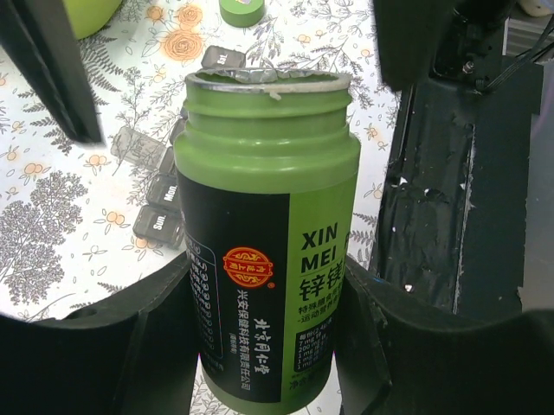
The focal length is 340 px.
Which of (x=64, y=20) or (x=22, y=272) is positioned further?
(x=22, y=272)

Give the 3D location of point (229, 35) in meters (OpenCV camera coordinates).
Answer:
(-0.044, -0.189, 0.364)

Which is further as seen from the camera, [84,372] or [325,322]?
[325,322]

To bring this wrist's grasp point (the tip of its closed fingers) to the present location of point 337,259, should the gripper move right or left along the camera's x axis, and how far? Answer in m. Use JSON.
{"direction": "right", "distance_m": 0.019}

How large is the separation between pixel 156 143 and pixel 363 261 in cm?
20.8

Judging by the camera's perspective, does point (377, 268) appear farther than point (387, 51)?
Yes

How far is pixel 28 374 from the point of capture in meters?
0.044

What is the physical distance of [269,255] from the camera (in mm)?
80

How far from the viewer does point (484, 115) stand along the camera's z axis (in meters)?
0.340

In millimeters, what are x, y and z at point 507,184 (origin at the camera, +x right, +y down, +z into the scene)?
(224, -25, 317)

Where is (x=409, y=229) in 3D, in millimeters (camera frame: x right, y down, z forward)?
(127, 17, 307)

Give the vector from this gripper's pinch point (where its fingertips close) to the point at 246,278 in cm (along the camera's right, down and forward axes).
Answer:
(-0.5, -0.1, -6.5)

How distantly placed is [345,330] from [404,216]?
0.230 meters

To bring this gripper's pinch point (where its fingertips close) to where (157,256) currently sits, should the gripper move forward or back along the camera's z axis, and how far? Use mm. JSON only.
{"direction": "forward", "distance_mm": 144}

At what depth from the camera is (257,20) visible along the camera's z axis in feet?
1.202

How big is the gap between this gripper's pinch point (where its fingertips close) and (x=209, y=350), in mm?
54

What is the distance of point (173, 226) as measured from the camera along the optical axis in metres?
0.279

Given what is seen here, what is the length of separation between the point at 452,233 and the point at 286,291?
0.889ft

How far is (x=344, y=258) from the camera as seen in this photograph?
0.097 meters

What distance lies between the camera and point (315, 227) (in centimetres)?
8.0

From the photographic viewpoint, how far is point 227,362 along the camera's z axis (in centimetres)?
10.2

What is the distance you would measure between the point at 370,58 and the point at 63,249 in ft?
1.160

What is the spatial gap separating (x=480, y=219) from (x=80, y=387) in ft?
1.104

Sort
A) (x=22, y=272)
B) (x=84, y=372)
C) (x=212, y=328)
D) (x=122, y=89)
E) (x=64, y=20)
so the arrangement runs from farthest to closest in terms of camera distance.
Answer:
(x=122, y=89), (x=22, y=272), (x=212, y=328), (x=64, y=20), (x=84, y=372)

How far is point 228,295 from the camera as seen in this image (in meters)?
0.089

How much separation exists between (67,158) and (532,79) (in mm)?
478

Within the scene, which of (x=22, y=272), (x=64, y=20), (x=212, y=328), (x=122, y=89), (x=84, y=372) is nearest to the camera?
(x=84, y=372)
